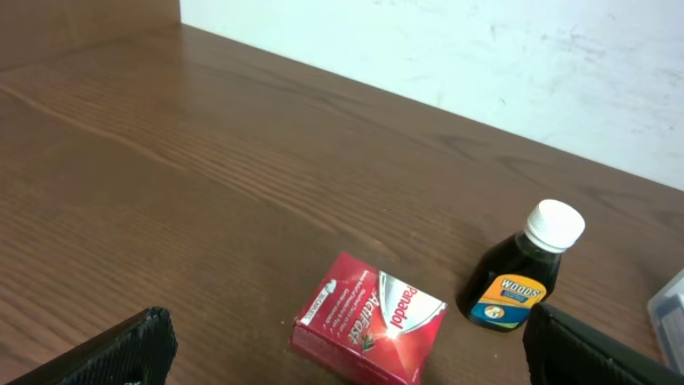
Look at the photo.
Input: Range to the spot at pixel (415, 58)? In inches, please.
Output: 23 in.
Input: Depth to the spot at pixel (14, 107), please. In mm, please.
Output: 399 mm, roughly.
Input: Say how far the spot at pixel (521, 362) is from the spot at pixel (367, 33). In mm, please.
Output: ~578 mm
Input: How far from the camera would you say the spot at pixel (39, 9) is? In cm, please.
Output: I'd say 47 cm.
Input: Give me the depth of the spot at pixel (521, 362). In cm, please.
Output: Roughly 8 cm.
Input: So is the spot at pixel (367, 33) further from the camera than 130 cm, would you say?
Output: no
